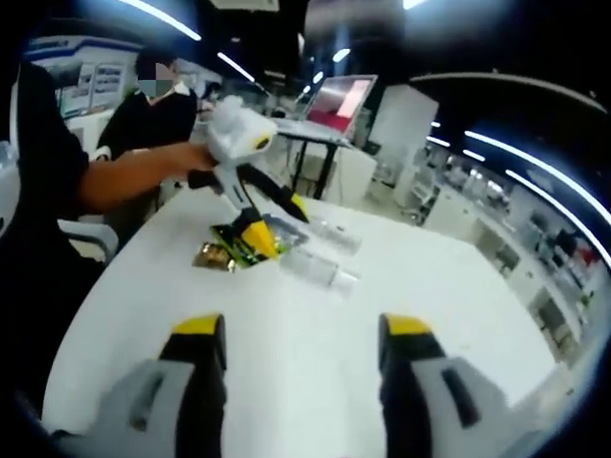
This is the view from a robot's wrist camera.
1. I want to know how far the gold packet near <215, 254> is from the camera. In cm, please. No need to be exact. Leave out the unit.
30
2. What distance is point <354, 320> from the camera at (cm)? No need to be exact. Leave out the unit.
27
3. How far is point <354, 320> to the gold packet near <215, 254> (cm)? No need to be exact. Leave out the unit.
23
4. What's the depth to point <466, 172> (cm)? No need to be exact. Leave out the unit.
398
5. I want the one farther from the camera, point <386, 328> or the green packet near <238, 244>.
green packet near <238, 244>
